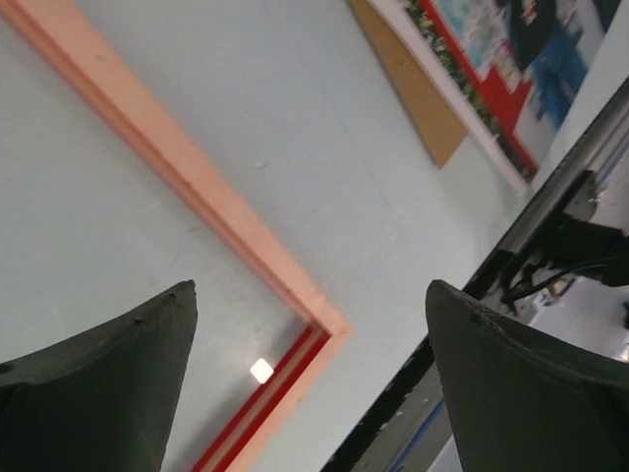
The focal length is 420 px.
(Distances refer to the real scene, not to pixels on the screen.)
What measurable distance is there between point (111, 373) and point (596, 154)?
60.1 cm

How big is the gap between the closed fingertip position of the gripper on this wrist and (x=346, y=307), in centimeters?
18.6

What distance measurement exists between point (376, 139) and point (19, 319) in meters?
0.239

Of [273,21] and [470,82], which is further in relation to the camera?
[470,82]

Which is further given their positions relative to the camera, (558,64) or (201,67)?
(558,64)

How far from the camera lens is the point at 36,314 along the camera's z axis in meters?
0.201

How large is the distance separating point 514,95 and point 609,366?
37.3 centimetres

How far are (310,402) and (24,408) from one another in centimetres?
29.4

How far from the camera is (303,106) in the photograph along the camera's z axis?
0.857 ft

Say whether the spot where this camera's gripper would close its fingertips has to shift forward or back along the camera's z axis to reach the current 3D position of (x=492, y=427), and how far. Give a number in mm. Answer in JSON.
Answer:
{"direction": "back", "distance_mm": 56}

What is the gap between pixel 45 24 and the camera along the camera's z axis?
16.7cm

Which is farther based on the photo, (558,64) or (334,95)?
(558,64)

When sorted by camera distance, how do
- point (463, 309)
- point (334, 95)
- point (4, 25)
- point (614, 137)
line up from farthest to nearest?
point (614, 137) → point (334, 95) → point (4, 25) → point (463, 309)

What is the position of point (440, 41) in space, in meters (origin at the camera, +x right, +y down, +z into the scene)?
(0.094, -0.144, 0.312)

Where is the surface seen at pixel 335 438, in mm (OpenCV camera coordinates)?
(18, 174, 363)

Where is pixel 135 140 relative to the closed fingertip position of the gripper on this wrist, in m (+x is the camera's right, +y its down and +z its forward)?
(-0.084, -0.065, 0.053)

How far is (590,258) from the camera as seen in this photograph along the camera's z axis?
0.459m

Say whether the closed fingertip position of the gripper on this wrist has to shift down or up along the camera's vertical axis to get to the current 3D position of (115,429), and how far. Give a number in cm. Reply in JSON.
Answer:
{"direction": "down", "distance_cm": 2.2}

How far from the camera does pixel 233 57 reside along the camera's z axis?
0.228m

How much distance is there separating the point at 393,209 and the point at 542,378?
10.44 inches

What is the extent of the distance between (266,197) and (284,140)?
37 mm

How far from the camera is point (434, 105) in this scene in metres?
0.328

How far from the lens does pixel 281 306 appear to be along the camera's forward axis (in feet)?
0.952

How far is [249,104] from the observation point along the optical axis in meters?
0.240

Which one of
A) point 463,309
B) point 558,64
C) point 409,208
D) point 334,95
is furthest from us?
point 558,64

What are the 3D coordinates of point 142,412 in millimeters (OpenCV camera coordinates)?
(-42, 43, 103)

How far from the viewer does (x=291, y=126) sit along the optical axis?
0.854 ft
